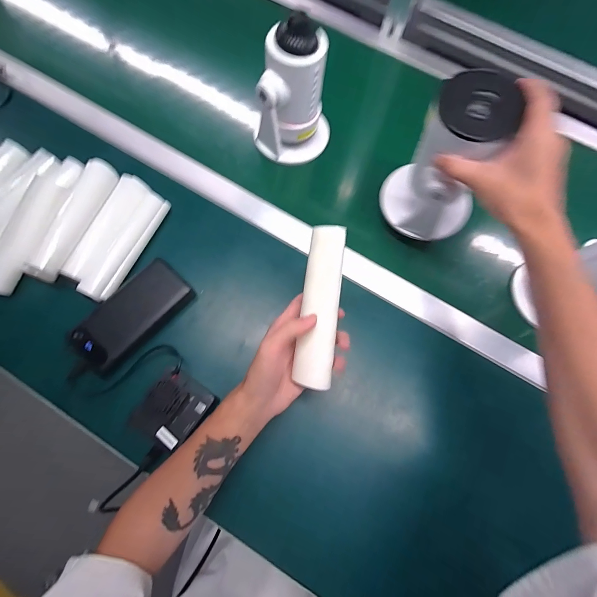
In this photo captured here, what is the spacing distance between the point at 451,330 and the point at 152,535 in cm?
42.4

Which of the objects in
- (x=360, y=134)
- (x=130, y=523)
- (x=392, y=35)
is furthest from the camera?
(x=360, y=134)

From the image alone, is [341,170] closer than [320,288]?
No

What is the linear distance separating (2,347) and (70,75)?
60.4cm

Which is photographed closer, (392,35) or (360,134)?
(392,35)

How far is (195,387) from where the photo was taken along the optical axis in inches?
14.99

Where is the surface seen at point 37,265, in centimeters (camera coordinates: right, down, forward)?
(-31.4, -3.9, 38.9)

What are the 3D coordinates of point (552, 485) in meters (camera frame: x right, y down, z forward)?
(0.261, 0.193, 0.332)

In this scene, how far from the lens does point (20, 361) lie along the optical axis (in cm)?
44.9

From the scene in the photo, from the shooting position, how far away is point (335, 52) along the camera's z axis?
0.699m

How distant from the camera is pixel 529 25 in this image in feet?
3.179

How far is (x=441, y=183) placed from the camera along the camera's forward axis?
1.183ft

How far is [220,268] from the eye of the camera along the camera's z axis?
0.464m

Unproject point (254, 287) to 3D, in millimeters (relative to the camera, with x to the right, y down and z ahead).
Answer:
(-63, -17, 468)

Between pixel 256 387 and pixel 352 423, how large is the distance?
14.9cm

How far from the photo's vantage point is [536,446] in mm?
355

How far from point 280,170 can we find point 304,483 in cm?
48.0

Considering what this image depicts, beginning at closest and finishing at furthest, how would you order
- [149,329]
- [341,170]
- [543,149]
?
1. [543,149]
2. [149,329]
3. [341,170]

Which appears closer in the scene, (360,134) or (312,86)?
(312,86)

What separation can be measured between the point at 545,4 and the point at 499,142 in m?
1.064

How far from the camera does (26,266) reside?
15.96 inches

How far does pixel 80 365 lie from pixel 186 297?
150mm

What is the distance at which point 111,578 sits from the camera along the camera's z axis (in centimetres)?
27.5
